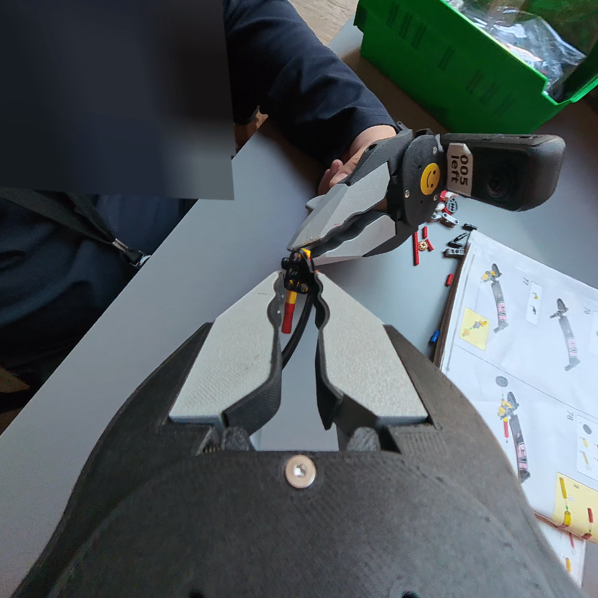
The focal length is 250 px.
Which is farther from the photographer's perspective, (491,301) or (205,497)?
(491,301)

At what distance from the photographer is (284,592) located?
3.7cm

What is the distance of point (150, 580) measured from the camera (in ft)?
0.123

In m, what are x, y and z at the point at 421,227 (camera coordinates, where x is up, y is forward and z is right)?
(0.091, 0.320, 0.156)

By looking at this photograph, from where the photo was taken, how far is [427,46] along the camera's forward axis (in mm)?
315

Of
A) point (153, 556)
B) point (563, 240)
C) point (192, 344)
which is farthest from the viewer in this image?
point (563, 240)

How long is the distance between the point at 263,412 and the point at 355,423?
1.01 inches

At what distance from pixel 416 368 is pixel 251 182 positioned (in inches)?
12.09

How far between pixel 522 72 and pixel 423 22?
132 millimetres

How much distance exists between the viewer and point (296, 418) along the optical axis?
0.250 m

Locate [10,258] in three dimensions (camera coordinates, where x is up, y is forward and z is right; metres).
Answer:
(0.036, 0.223, -0.257)

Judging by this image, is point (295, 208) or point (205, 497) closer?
point (205, 497)

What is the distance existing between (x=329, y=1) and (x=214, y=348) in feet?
7.484

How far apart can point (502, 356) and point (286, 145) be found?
1.188 feet

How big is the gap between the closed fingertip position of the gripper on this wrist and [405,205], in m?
0.134

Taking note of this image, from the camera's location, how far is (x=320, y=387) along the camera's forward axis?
0.078m

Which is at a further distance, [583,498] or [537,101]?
[537,101]

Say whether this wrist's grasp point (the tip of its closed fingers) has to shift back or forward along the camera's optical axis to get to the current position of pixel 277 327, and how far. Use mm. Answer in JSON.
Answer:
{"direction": "back", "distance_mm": 50}

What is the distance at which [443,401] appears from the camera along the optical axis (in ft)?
0.222

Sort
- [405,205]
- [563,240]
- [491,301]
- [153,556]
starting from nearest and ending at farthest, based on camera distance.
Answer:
[153,556], [405,205], [491,301], [563,240]

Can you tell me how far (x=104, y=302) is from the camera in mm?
305

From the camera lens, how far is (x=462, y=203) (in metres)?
0.336

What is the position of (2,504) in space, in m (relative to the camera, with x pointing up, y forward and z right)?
(-0.174, 0.212, -0.251)

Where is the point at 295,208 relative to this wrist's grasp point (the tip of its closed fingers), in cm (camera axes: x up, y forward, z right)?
(9.8, 15.9, -0.4)

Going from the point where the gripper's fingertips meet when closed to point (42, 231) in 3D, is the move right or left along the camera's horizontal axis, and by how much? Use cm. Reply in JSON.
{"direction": "left", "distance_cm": 23.6}

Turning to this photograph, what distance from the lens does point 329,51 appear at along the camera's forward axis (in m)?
0.278

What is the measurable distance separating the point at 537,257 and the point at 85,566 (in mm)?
454
